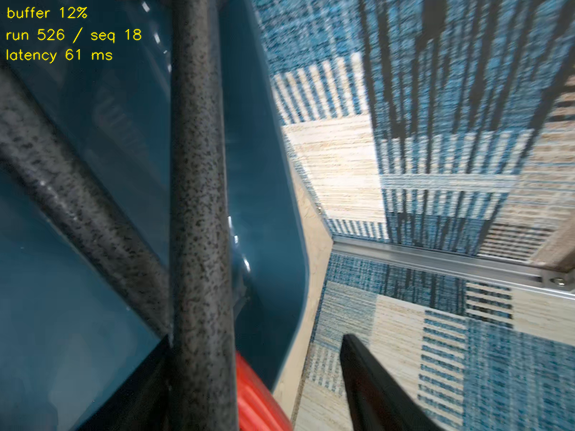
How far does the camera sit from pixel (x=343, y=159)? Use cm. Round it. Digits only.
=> 35
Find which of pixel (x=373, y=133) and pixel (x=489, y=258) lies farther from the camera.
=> pixel (x=489, y=258)
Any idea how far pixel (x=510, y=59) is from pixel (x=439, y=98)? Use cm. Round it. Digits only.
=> 5
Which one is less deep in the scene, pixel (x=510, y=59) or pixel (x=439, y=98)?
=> pixel (x=510, y=59)
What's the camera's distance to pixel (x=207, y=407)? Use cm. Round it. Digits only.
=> 6
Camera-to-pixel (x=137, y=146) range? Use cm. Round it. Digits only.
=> 15
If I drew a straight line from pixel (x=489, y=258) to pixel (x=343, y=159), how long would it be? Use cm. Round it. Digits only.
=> 34
